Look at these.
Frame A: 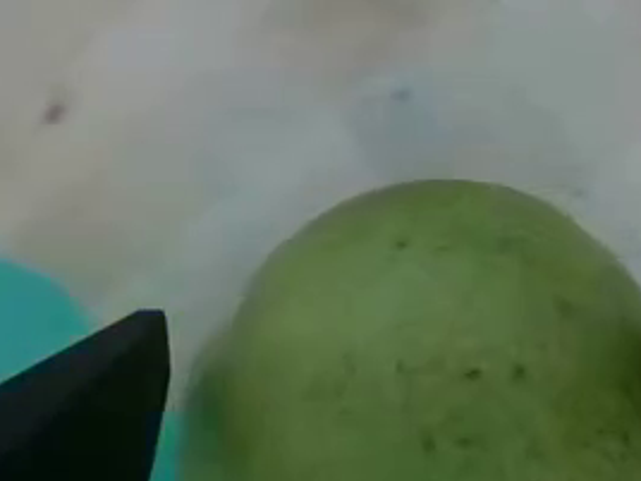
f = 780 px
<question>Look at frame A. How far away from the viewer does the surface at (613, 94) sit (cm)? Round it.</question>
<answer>Roughly 17 cm</answer>
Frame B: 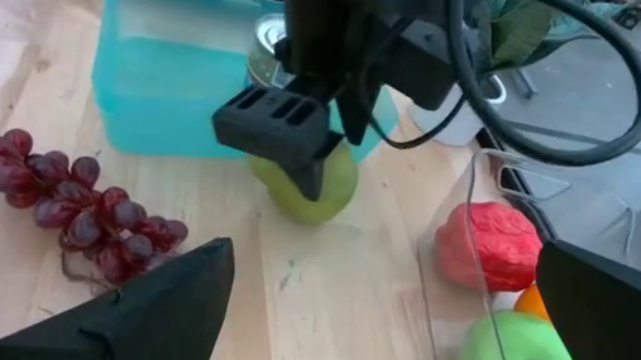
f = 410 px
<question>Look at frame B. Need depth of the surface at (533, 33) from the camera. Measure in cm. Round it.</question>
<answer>Roughly 38 cm</answer>
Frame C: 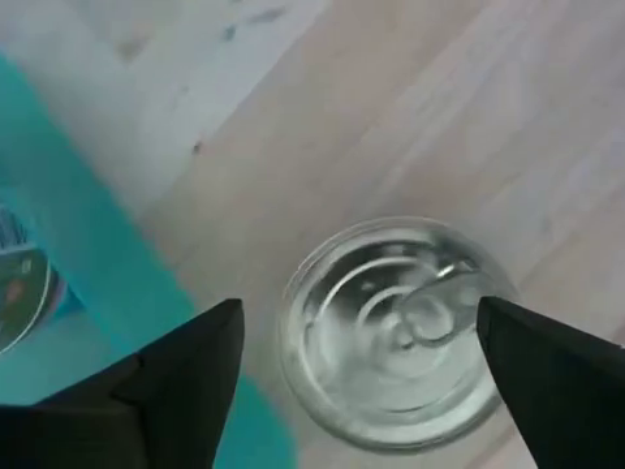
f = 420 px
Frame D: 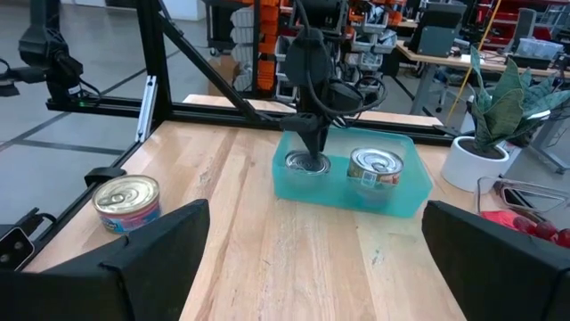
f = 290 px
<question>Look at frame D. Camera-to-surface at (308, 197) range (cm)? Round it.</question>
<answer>Roughly 48 cm</answer>
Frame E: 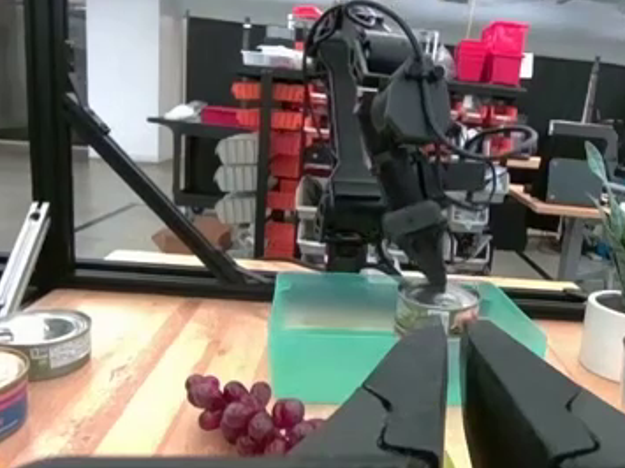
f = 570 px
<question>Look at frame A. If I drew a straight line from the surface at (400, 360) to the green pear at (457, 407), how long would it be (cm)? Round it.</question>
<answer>Roughly 1 cm</answer>
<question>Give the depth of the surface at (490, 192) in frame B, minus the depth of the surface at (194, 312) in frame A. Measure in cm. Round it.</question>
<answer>21 cm</answer>
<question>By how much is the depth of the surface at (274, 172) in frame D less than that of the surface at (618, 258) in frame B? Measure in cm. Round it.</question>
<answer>139 cm</answer>
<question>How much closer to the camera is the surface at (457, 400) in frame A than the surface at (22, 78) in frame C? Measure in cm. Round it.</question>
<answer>9 cm</answer>
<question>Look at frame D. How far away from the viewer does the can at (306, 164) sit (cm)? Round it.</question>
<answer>Roughly 48 cm</answer>
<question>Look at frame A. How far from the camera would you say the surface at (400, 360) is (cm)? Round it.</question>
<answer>Roughly 10 cm</answer>
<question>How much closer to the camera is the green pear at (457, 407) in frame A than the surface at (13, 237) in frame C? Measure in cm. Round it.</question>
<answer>4 cm</answer>
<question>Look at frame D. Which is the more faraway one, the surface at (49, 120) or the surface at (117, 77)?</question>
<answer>The surface at (117, 77)</answer>
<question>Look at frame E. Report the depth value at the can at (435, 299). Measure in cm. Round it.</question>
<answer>Roughly 55 cm</answer>
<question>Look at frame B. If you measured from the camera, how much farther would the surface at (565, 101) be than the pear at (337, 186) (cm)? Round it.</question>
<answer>Roughly 250 cm</answer>
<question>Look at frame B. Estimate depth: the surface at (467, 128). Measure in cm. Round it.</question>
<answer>Roughly 47 cm</answer>
